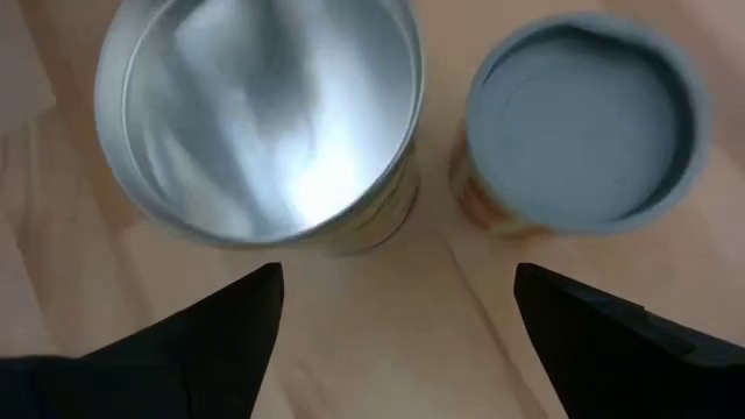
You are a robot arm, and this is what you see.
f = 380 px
### What is the up/down distance the TCP must travel in the tool frame to align with the blue-lidded can located at (584, 116)?
Options: 4.3 centimeters up | 4.3 centimeters down
4.3 centimeters up

### What movement along the gripper's own three axes takes its tips to the silver-topped can located at (259, 121)?
Options: 3.2 centimeters right, then 4.6 centimeters down, then 1.9 centimeters back | 3.2 centimeters right, then 4.6 centimeters up, then 1.9 centimeters back | 3.2 centimeters left, then 4.6 centimeters down, then 1.9 centimeters back | 3.2 centimeters left, then 4.6 centimeters up, then 1.9 centimeters back
3.2 centimeters left, then 4.6 centimeters up, then 1.9 centimeters back

### Is the gripper more to the left than the blue-lidded can located at (584, 116) is?
Options: No | Yes
Yes

